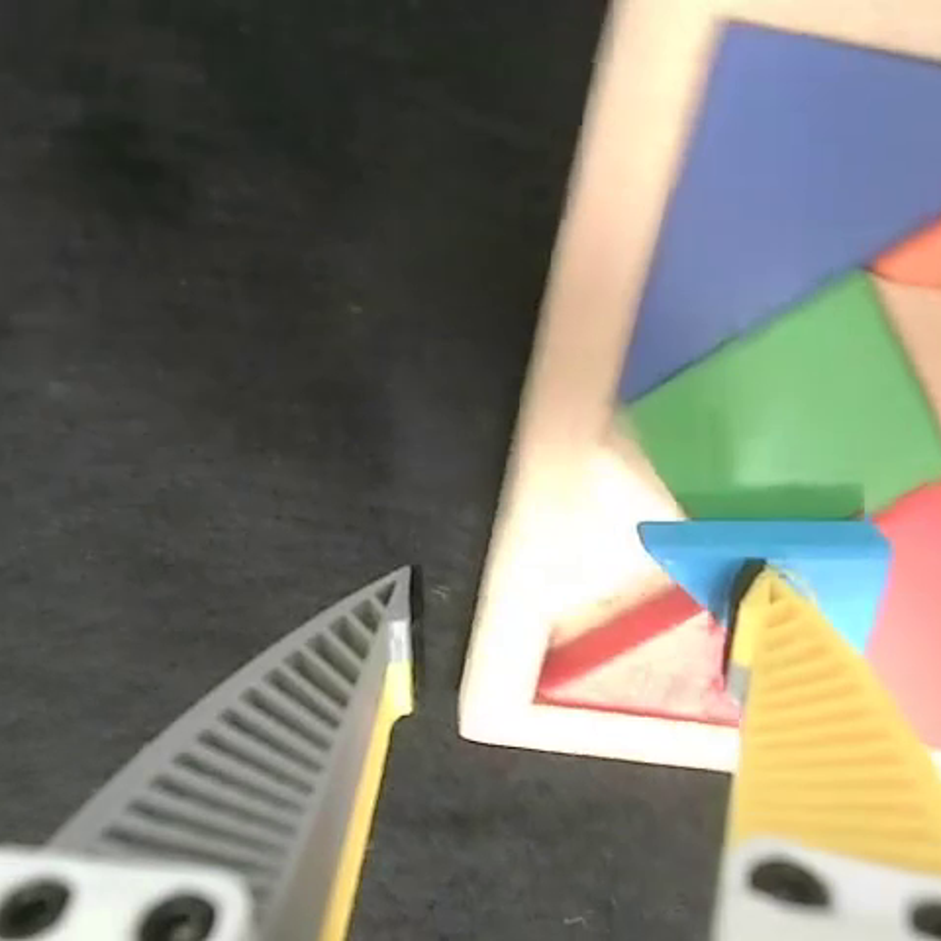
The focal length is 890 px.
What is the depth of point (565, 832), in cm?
16.6
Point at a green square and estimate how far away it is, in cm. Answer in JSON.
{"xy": [804, 420], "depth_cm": 12.5}
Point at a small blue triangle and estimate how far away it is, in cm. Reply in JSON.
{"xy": [834, 559], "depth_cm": 12.8}
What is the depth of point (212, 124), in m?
0.109
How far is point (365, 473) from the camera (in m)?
0.131
